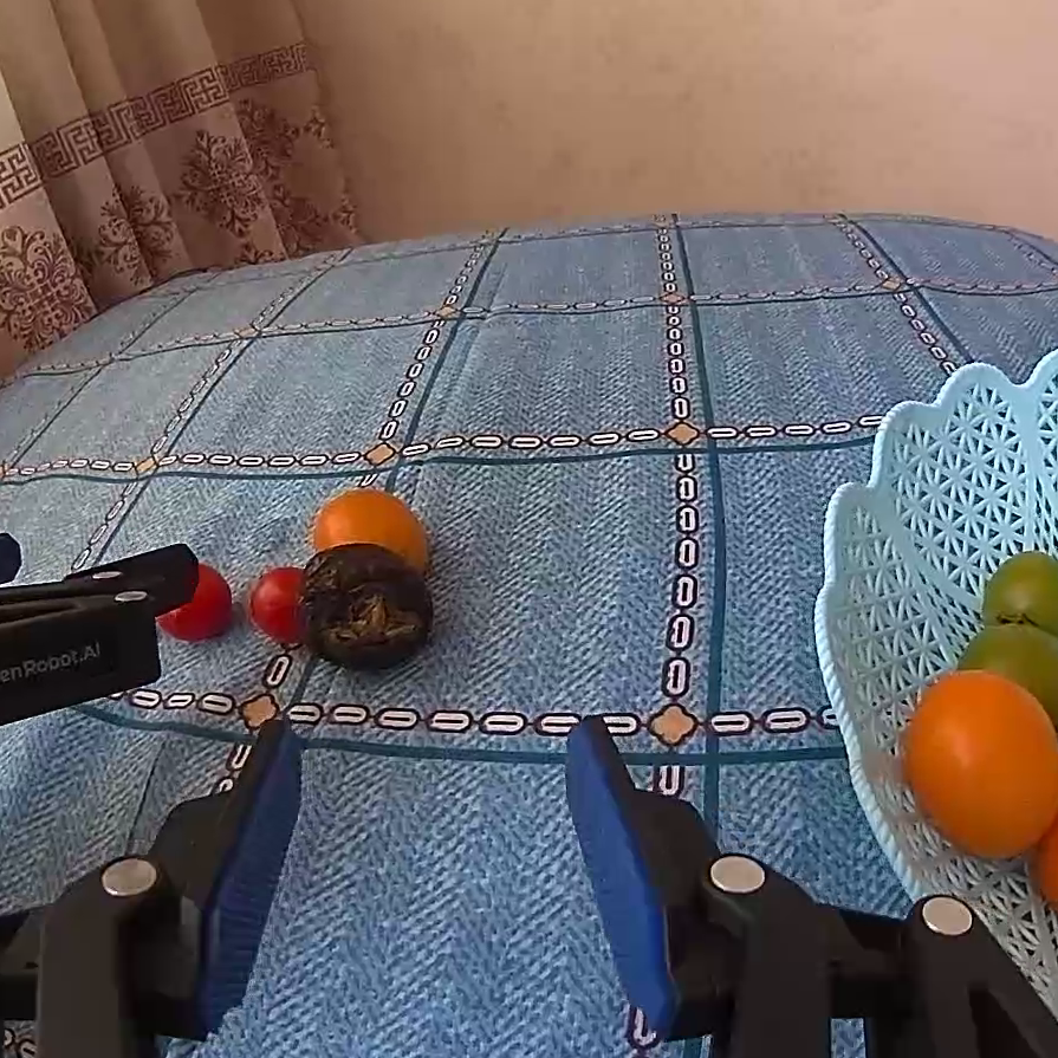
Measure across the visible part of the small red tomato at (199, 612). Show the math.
True size ≈ 2.7 cm
Endpoints: (180, 638), (225, 580)
Apparent size = √((225 − 180)² + (638 − 580)²) = 73 px
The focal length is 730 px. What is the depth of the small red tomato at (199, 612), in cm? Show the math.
Depth = focal length × true size ÷ apparent size = 730 × 2.7 ÷ 73 = 27.0 cm
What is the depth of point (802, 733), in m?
0.174
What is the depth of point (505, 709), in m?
0.207
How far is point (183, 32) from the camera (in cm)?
64.6
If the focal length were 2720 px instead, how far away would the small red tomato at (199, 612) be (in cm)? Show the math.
Depth = focal length × true size ÷ apparent size = 2720 × 2.7 ÷ 73 = 100.6 cm
